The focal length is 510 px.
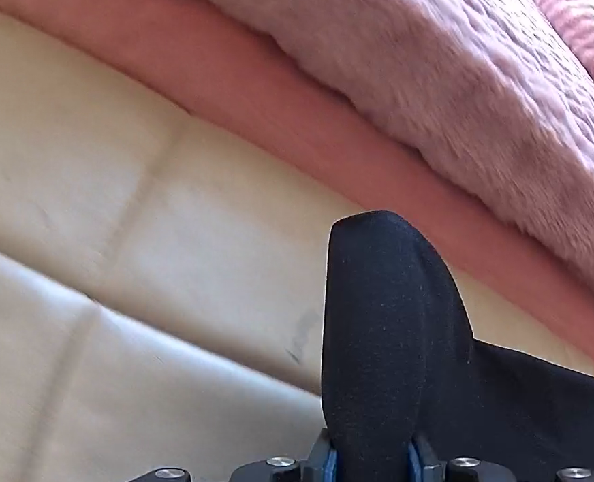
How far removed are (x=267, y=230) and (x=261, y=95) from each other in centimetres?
11.6

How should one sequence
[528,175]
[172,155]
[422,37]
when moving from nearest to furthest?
[172,155] < [422,37] < [528,175]

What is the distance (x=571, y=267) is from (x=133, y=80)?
44.0cm

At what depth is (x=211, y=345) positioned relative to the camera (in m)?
0.243

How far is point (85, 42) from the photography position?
312 mm

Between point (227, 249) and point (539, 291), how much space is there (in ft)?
1.049

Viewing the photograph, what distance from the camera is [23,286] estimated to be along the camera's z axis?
8.12 inches

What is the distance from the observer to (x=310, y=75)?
0.380 meters

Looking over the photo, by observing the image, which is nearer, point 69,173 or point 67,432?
point 67,432

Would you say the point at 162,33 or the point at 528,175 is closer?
the point at 162,33

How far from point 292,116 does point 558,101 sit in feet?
0.942

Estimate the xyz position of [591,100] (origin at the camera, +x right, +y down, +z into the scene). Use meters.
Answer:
(0.679, -0.362, 1.029)

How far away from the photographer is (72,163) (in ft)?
0.841

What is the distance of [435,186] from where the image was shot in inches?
16.50

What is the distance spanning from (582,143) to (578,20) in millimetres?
1304

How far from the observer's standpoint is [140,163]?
11.13 inches

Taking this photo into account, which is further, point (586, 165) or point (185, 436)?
point (586, 165)

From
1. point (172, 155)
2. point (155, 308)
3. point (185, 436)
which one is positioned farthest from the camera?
point (172, 155)

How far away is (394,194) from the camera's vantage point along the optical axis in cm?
39.8

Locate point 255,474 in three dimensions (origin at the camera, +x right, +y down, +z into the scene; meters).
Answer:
(-0.009, 0.046, 0.094)

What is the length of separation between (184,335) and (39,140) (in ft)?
0.450

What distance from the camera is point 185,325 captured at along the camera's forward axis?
241mm

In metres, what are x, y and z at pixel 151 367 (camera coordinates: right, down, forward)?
(-0.068, 0.055, 0.220)
